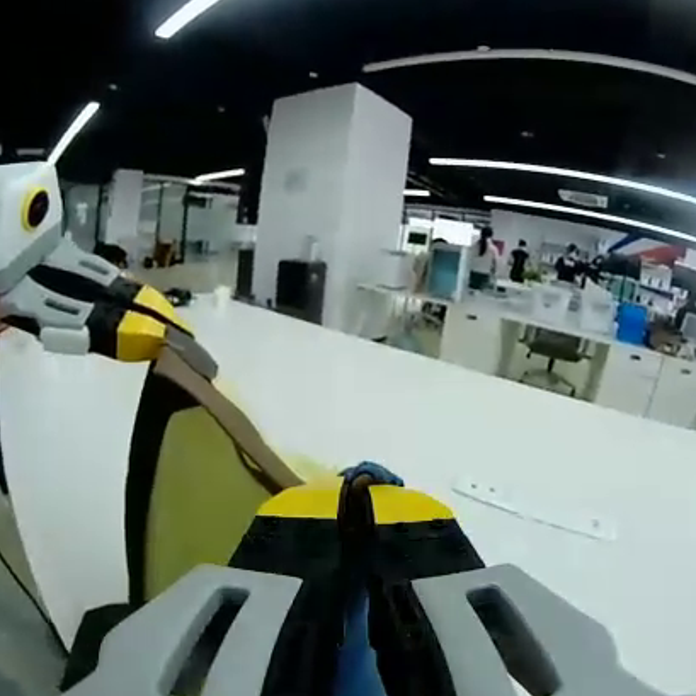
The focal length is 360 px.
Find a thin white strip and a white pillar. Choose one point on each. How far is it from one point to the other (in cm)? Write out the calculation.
Thin white strip: at (586, 58), depth ≈ 159.4 cm
White pillar: at (339, 140), depth ≈ 276.3 cm
Offset in the image plane ≈ 176.1 cm
Depth offset = 276.3 − 159.4 = 116.9 cm
Straight-line distance = √(offset in the image plane² + depth offset²) = √(176.1² + 116.9²) = 211.4 cm
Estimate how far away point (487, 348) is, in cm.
235.0
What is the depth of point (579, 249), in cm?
587.1
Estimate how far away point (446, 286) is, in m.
2.502
